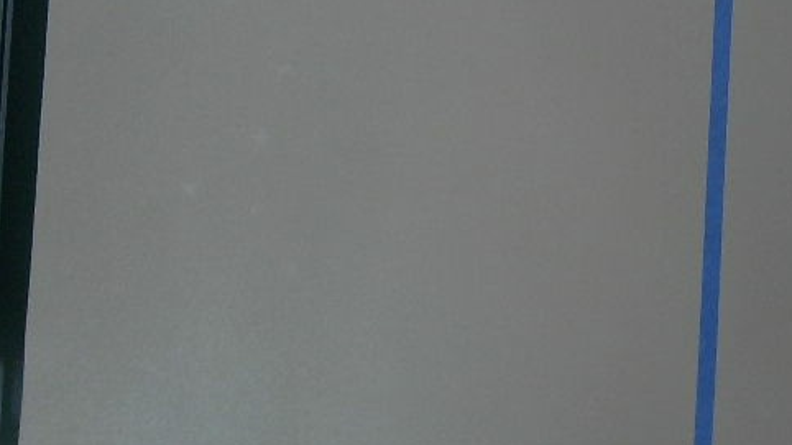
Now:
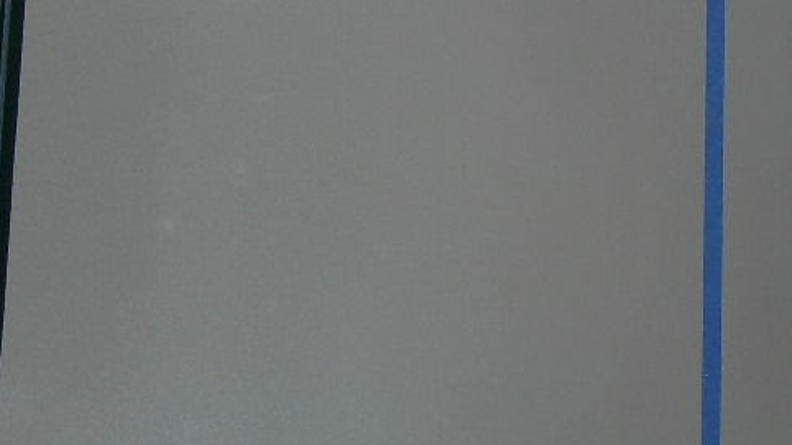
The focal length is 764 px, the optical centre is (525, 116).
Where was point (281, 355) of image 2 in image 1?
[298, 315]
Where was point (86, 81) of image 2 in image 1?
[110, 47]
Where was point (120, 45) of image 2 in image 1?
[144, 13]
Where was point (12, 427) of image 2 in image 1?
[38, 379]
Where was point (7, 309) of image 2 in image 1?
[33, 266]
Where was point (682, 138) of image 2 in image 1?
[688, 117]
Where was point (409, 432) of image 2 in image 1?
[420, 391]
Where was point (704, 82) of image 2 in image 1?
[711, 64]
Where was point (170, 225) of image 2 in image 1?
[191, 189]
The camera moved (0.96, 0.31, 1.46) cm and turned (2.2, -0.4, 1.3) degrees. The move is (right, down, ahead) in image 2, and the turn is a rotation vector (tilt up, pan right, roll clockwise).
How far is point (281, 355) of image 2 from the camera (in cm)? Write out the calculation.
Match in image 1: (298, 315)
Lens distortion: small
Without the rotation = (298, 315) rotated by (-2.2, 0.4, -1.3) degrees = (306, 351)
Shift in x = 306 - 281 = 25 px
Pixels from centre = 306 - 525 = -219 px
Depth = (focal length * move right - pixels from centre * move ahead) / shift = (764 * 0.96 - (-219) * 1.46) / 25 = (733.44 - (-319.74)) / 25 = 1053.18 / 25 = 42.1 cm
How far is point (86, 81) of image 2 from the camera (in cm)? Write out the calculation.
Match in image 1: (110, 47)
Lens distortion: small
Without the rotation = (110, 47) rotated by (-2.2, 0.4, -1.3) degrees = (117, 86)
Shift in x = 117 - 86 = 31 px
Pixels from centre = 117 - 525 = -408 px
Depth = (focal length * move right - pixels from centre * move ahead) / shift = (764 * 0.96 - (-408) * 1.46) / 31 = (733.44 - (-595.68)) / 31 = 1329.12 / 31 = 42.9 cm
